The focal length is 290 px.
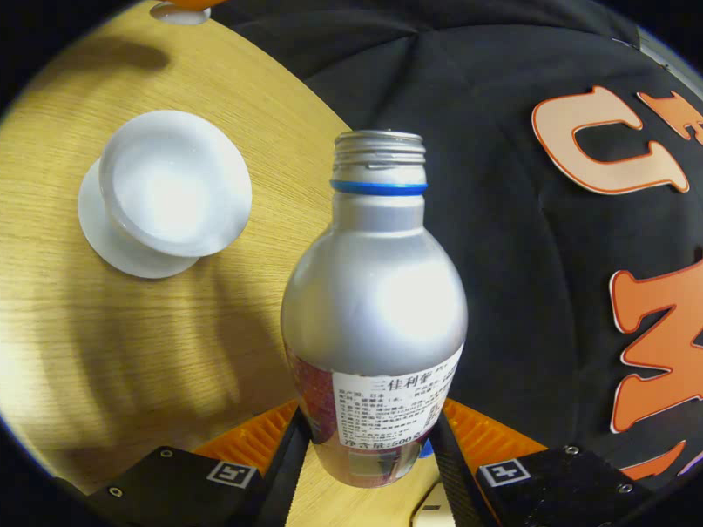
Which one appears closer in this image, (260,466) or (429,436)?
(260,466)

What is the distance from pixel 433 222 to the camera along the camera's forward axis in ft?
1.629

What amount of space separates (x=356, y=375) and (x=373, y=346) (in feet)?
0.041

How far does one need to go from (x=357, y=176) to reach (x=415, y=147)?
0.020 m

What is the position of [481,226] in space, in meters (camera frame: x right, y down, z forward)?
(0.225, -0.075, 0.447)

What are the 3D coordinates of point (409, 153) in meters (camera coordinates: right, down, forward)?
(0.016, -0.036, 0.074)

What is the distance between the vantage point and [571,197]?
1.120ft

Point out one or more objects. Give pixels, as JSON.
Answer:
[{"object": "teacup", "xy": [172, 184]}]

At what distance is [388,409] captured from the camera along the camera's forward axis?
0.080 m

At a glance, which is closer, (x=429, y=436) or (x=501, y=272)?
(x=429, y=436)

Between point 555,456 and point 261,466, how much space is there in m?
0.104

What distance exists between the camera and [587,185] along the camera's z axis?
0.311 m

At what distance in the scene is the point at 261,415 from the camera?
112mm

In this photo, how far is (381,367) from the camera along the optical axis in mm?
72

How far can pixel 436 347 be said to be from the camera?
0.244 feet

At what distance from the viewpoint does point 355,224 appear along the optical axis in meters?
0.079

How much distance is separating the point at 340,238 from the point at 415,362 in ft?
0.151

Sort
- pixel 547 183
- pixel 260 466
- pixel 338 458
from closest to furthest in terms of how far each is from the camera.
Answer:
pixel 260 466
pixel 338 458
pixel 547 183
